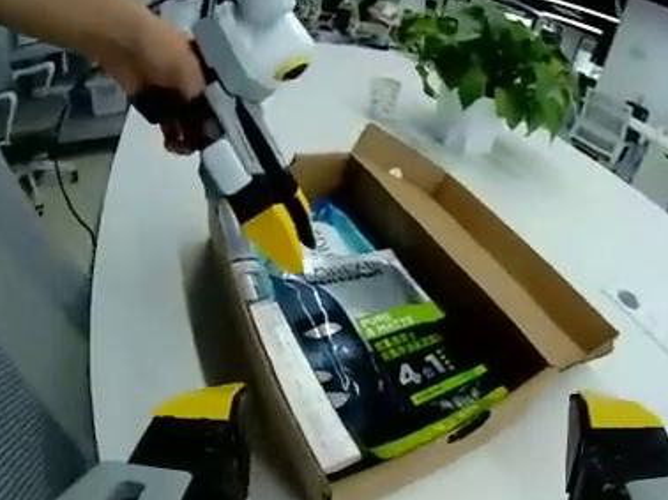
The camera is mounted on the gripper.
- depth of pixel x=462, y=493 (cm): 20.6
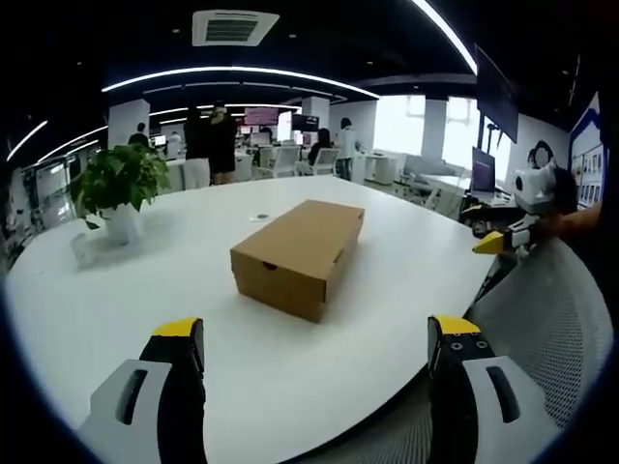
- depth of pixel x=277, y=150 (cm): 258.4
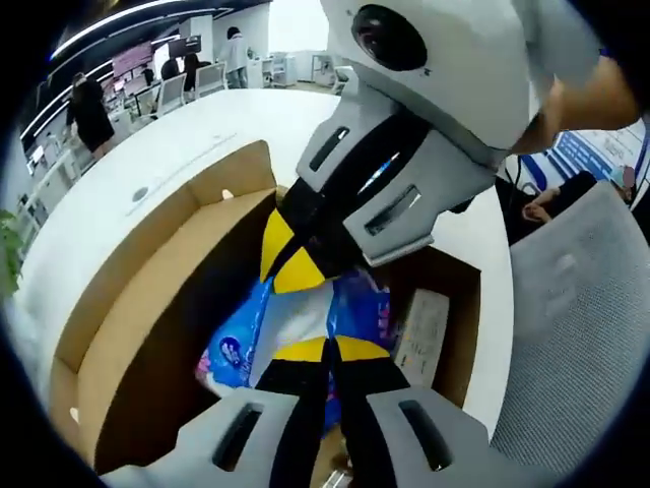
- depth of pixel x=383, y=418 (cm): 4.4
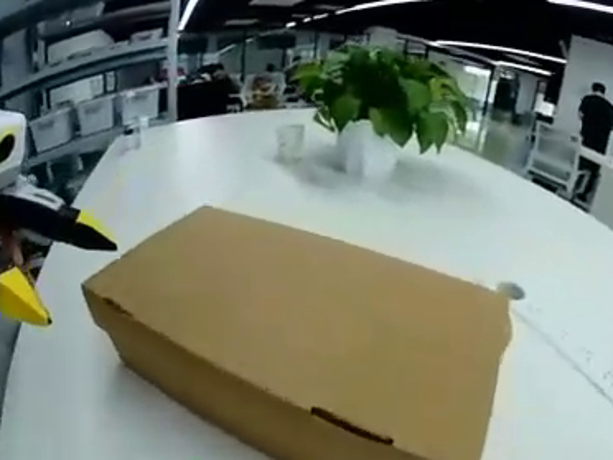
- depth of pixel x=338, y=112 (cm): 60.4
